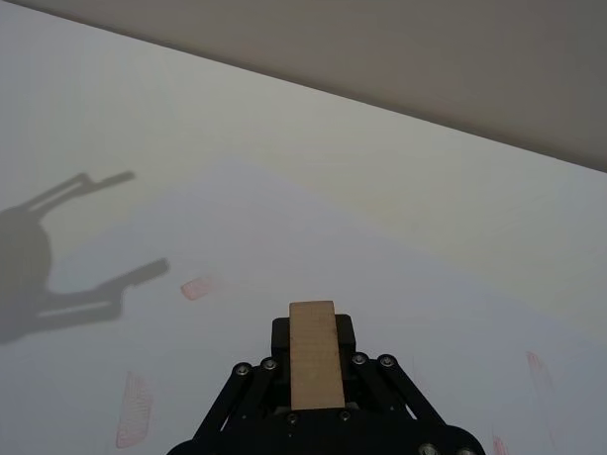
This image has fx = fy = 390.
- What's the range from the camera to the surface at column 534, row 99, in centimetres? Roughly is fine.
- Close to 26 centimetres.
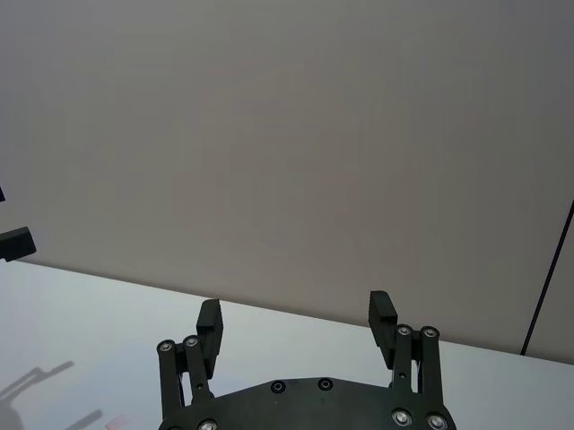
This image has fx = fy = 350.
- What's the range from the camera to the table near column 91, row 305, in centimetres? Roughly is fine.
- Close to 49 centimetres.
